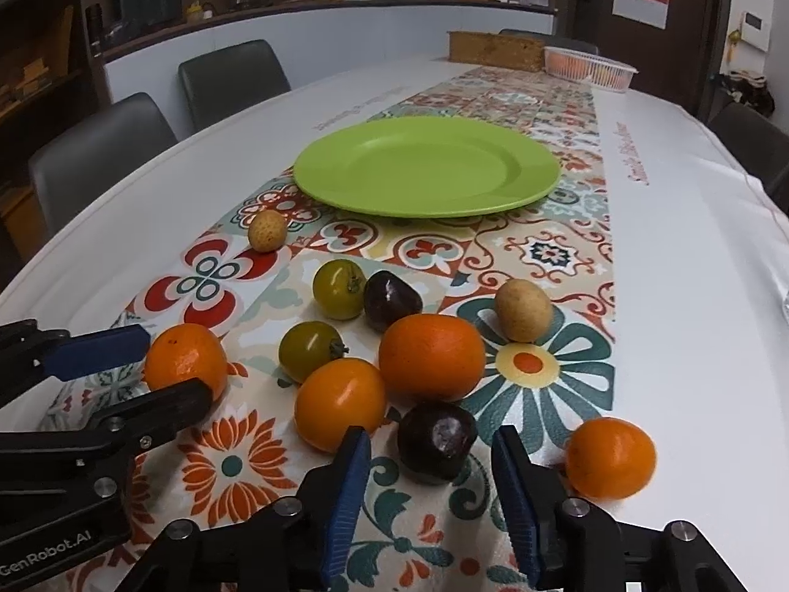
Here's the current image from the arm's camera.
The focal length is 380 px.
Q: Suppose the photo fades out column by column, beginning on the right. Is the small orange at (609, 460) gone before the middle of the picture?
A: yes
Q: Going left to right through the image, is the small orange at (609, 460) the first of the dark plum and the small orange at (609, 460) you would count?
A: no
